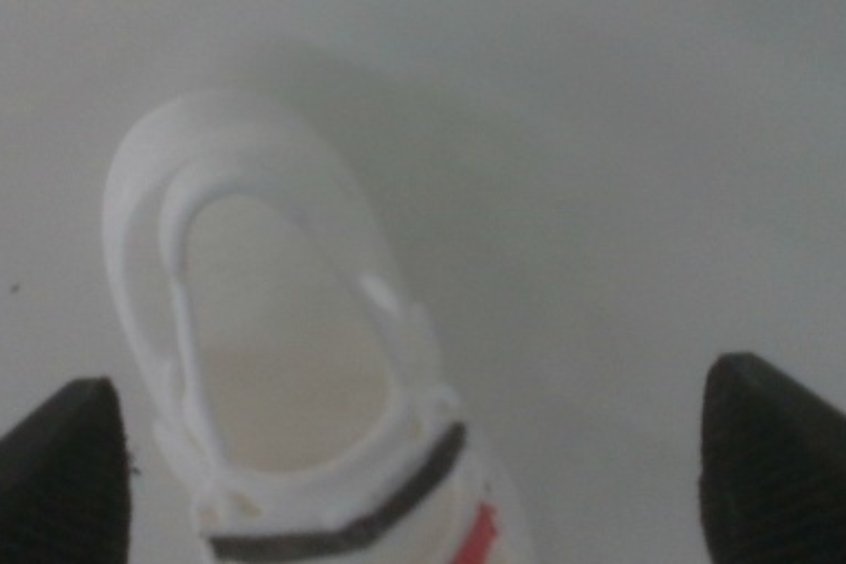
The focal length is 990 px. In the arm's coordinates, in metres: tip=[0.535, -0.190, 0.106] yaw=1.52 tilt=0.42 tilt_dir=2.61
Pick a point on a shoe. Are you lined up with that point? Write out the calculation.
Shoe: at (287, 364)
Going straight down, the gripper lands at: (347, 334)
Gap right in the image ~ -0.012 m
Gap up in the image ~ -0.006 m
Image right, in the arm's axes = (cos(yaw), sin(yaw)) = (cos(1.52), sin(1.52)) = (0.051, 0.999)
Image up, in the arm's axes = (-sin(yaw), cos(yaw)) = (-0.999, 0.051)
Move = gap right * image right + gap up * image up = -0.012 * (0.051, 0.999) + (-0.006) * (-0.999, 0.051) = (0.005, -0.012) m
New position = tip + move = (0.535, -0.190) + (0.005, -0.012) = (0.540, -0.202) m
Distance to move = sqrt(0.005**2 + (-0.012)**2) = 0.013 m
Lined up (within 0.02 m)? 0.013 < 0.02, so yes
